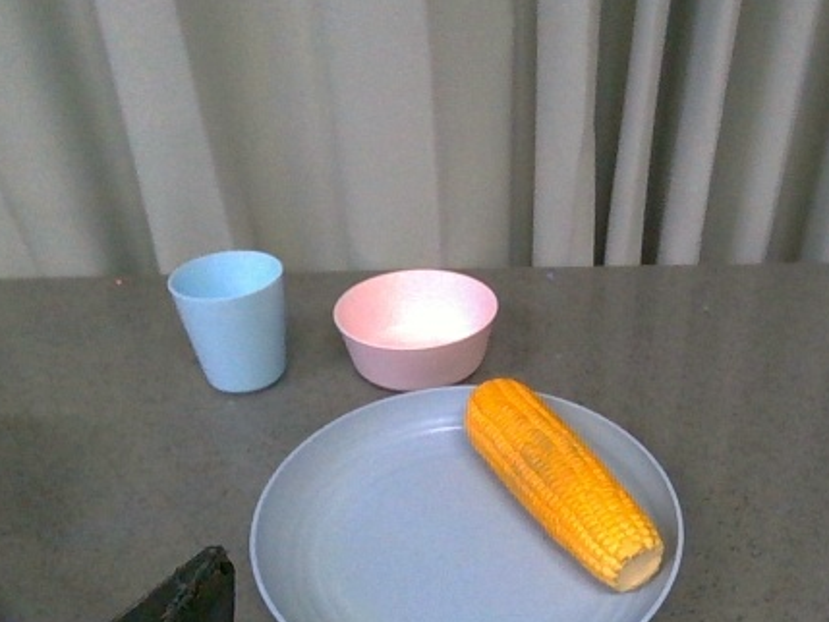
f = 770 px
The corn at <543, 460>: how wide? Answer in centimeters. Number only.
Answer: 4.7
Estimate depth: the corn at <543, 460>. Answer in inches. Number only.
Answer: 16.5
